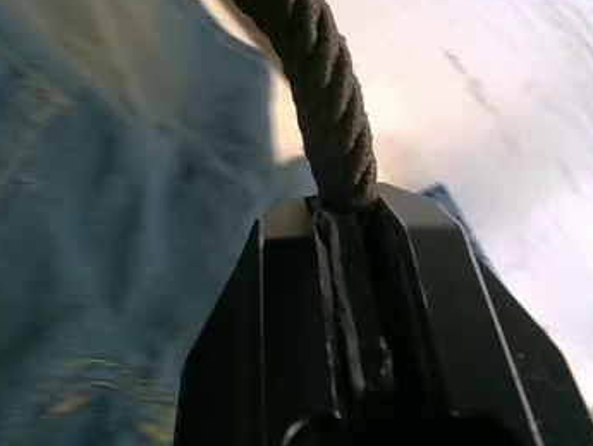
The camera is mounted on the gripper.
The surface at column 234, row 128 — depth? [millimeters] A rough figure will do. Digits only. 380
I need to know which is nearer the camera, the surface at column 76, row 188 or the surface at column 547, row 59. surface at column 76, row 188
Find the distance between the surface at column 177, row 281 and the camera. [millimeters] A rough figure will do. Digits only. 255
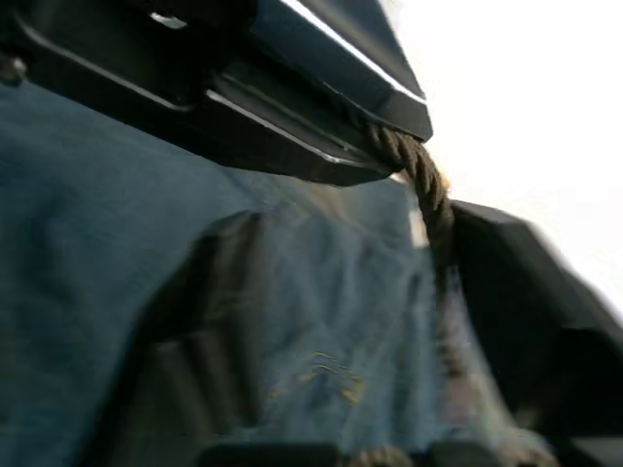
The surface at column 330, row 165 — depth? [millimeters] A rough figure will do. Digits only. 74
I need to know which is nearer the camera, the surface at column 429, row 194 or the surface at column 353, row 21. surface at column 353, row 21
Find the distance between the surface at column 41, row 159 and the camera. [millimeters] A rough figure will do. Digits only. 155
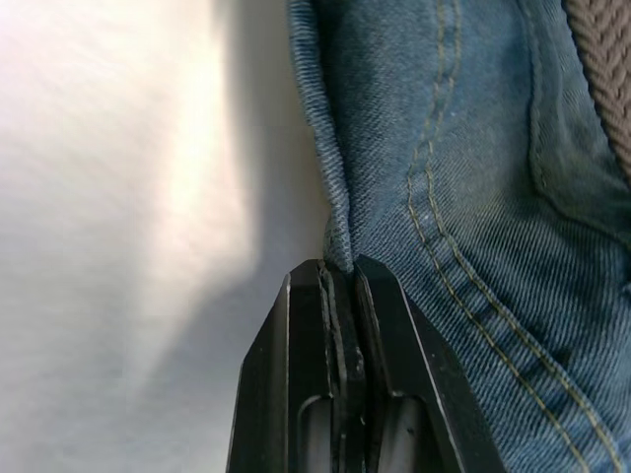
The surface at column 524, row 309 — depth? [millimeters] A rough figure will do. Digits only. 101
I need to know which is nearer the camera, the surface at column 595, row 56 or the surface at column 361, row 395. surface at column 361, row 395
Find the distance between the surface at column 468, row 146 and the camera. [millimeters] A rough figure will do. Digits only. 131
